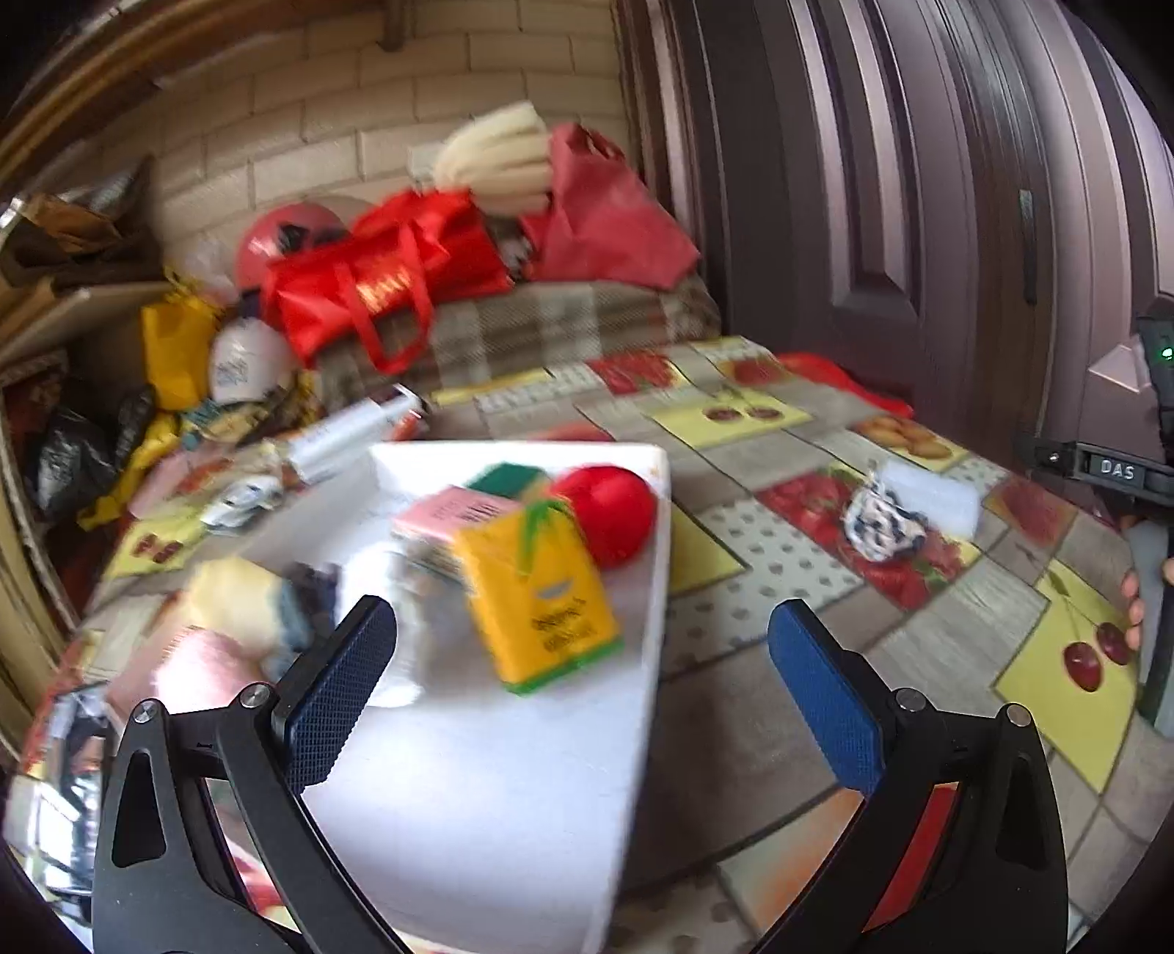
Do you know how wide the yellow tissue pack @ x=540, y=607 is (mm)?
54 millimetres, roughly.

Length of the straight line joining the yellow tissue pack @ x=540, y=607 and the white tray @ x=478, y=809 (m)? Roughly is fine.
Roughly 0.09 metres.

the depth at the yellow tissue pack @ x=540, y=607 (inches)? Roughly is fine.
Depth: 7 inches.

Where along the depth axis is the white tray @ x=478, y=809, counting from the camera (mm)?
About 131 millimetres from the camera.

